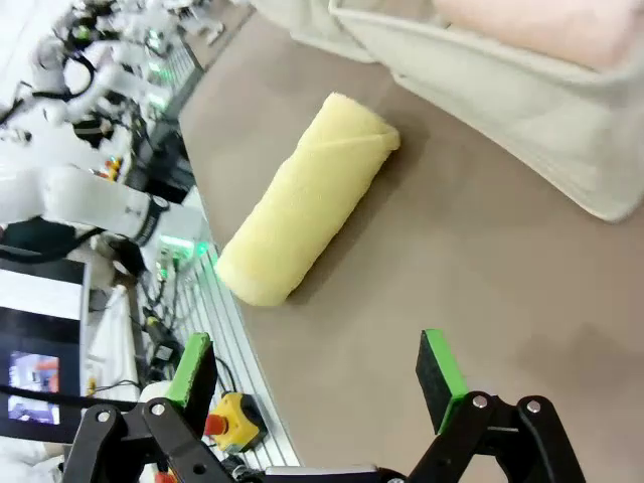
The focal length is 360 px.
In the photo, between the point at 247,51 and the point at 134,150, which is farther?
the point at 134,150

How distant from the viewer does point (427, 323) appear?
265mm

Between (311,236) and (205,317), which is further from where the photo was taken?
(205,317)

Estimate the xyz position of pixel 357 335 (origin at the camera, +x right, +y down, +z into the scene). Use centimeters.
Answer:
(3.0, 7.4, 30.4)

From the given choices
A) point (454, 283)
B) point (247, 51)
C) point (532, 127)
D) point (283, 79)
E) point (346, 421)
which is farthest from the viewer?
point (247, 51)

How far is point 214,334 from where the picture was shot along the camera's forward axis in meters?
0.70

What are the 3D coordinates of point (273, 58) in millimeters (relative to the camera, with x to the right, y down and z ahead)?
(-88, -335, 583)

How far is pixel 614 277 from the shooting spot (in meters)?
0.18

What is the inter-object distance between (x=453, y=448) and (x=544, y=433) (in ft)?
0.10

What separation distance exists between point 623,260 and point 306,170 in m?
0.25

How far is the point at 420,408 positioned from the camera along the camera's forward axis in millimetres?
247

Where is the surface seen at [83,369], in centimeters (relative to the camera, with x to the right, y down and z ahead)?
(-69.4, 35.0, 86.0)

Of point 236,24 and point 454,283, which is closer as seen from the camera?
point 454,283

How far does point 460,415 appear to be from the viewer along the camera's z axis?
0.10 meters

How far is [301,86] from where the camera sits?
48.6cm

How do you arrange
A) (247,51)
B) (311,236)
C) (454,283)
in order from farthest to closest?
(247,51)
(311,236)
(454,283)

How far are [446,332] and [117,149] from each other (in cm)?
240.7

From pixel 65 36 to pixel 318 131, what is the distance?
791mm

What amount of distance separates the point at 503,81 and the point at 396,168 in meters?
0.17

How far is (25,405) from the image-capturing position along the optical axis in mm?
675

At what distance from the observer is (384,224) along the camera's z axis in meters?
0.32

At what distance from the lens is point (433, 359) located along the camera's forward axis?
12.7 centimetres

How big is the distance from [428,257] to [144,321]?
0.86 m
